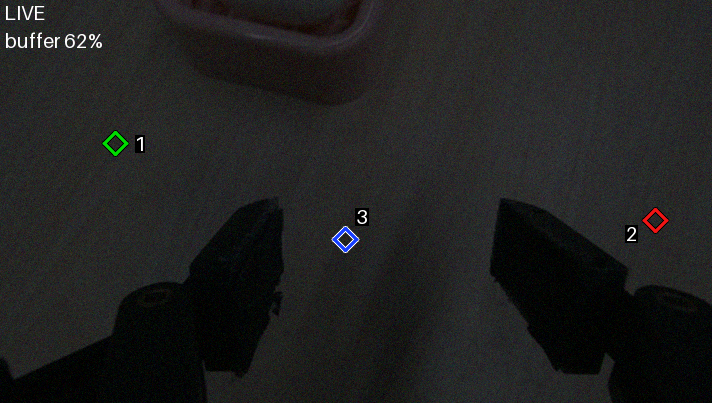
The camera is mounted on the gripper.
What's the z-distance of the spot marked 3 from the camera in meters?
About 0.142 metres

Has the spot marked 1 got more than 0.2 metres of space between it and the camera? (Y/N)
N

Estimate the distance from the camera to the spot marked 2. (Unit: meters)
About 0.145 metres

